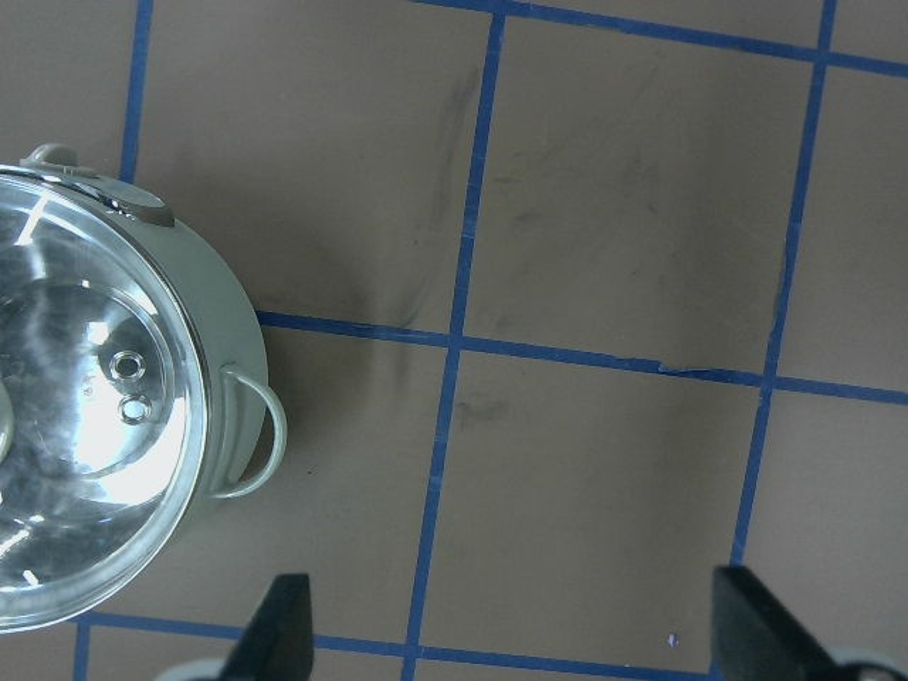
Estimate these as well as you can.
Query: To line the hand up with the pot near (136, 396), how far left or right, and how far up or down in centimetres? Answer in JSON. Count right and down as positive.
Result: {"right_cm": -20.6, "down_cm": -0.3}
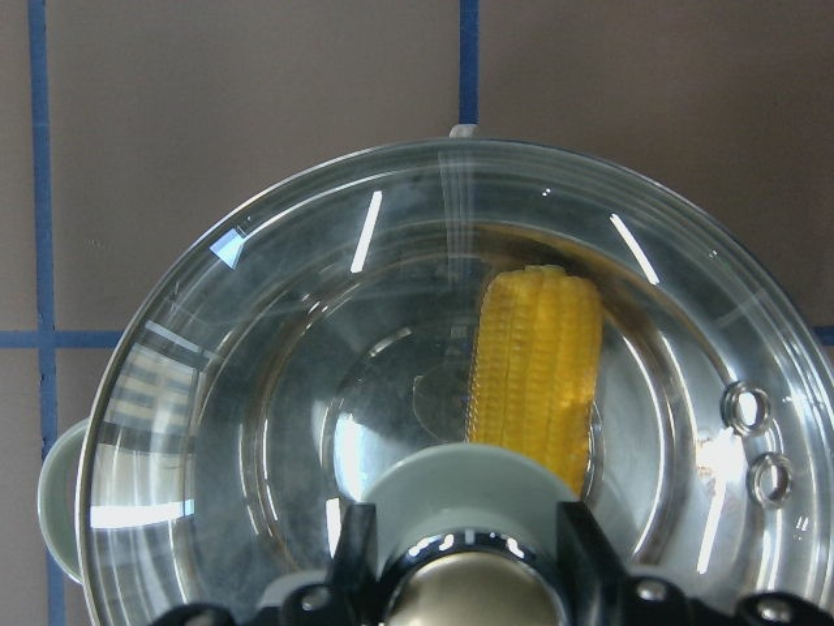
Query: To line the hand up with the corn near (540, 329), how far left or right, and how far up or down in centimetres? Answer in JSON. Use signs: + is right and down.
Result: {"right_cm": 3.4, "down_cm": -4.6}
